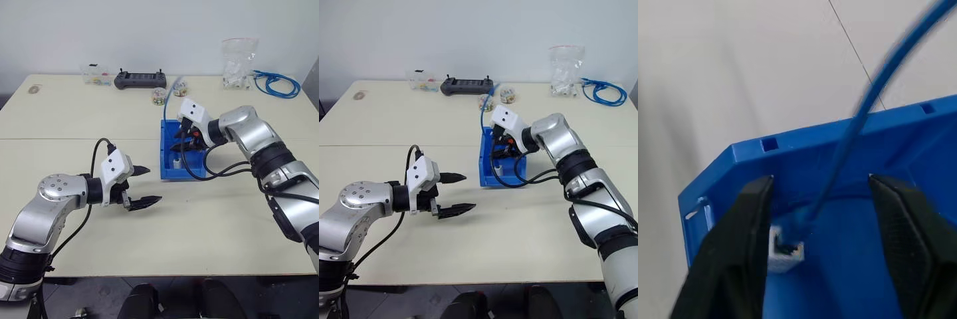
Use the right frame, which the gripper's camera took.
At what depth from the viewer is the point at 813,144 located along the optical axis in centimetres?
13.2

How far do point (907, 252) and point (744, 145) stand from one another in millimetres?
83

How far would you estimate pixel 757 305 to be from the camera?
69 mm

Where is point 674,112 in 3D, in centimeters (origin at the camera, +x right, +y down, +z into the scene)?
(-10.6, -4.0, 22.4)

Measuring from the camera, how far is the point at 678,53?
250mm

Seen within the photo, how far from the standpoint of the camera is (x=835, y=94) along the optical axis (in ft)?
0.836

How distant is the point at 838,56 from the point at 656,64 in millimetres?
180

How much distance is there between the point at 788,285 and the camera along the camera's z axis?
0.574 feet

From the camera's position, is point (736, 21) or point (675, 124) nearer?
point (675, 124)

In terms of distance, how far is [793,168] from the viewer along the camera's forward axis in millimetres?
145

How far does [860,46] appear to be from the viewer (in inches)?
11.29

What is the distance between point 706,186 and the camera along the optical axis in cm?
13.2

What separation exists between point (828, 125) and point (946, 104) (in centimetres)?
7.8

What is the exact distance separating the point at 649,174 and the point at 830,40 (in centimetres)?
22.4

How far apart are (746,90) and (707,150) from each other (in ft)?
0.226

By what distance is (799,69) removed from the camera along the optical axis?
0.859 feet

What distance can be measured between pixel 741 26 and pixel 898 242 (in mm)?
273

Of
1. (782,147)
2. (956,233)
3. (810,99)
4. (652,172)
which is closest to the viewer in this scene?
(956,233)

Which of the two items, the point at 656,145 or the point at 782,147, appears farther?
the point at 656,145

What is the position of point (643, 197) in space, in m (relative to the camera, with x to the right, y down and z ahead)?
(-0.115, 0.029, 0.192)

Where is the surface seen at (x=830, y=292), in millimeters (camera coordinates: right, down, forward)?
(22, 90, 177)

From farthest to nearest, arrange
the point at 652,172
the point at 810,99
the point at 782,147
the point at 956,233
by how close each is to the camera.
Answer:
1. the point at 810,99
2. the point at 652,172
3. the point at 782,147
4. the point at 956,233
